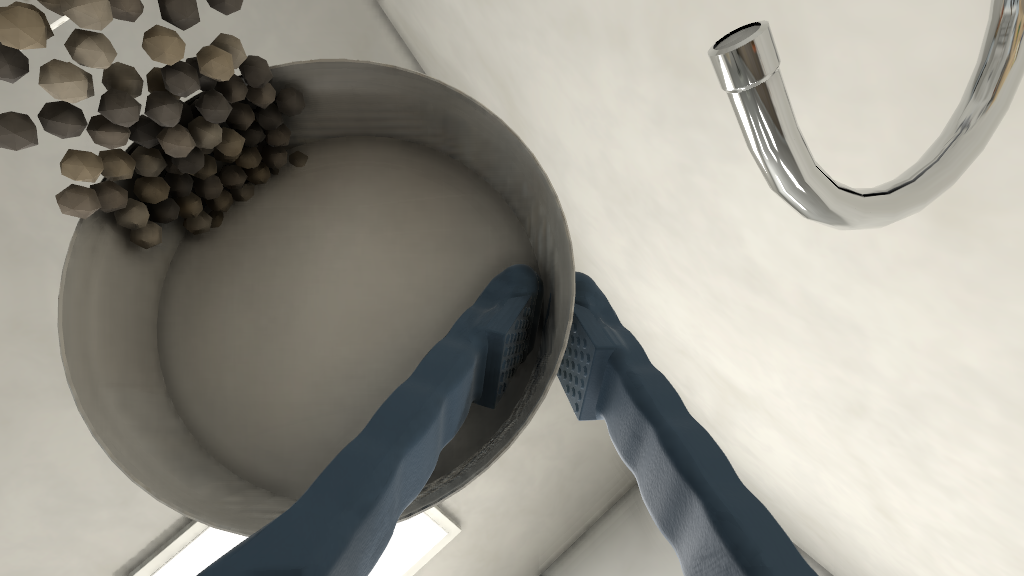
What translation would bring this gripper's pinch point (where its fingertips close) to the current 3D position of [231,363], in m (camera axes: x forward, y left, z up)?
(-0.013, 0.099, -0.017)

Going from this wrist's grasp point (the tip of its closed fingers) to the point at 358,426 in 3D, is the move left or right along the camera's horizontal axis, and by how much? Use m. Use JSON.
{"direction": "left", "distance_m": 0.058}

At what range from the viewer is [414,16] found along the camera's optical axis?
4.339 ft

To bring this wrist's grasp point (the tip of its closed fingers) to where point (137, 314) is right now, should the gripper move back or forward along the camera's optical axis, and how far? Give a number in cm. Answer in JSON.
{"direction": "back", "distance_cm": 2.2}

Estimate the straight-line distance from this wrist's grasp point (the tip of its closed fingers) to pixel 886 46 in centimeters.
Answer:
45.7

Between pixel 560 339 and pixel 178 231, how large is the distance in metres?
0.130

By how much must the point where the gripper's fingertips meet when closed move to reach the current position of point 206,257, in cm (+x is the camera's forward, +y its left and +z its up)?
(-0.5, 11.2, 1.7)

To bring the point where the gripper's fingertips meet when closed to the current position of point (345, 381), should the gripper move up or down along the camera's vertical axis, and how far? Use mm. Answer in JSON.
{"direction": "down", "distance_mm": 23}

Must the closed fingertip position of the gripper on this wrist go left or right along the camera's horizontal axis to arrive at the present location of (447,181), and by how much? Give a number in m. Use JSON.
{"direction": "left", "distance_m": 0.034}

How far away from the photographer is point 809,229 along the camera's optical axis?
2.207 ft

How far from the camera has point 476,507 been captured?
2.138 meters

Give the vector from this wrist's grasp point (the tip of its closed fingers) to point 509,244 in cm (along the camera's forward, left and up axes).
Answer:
(0.6, 1.1, 2.3)

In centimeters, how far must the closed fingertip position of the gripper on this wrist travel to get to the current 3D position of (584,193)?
107.7

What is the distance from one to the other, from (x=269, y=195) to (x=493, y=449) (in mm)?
118

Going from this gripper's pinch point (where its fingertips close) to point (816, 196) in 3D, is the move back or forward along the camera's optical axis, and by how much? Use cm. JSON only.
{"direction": "forward", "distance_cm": 7.6}

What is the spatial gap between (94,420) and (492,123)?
0.129 metres

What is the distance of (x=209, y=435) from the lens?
157 mm

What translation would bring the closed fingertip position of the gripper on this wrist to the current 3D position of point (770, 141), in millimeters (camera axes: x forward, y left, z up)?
(59, -108, 74)

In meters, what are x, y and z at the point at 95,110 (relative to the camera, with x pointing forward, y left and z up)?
(1.311, 1.061, 0.452)

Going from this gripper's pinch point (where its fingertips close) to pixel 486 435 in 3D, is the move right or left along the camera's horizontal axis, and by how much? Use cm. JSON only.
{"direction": "left", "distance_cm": 1.8}
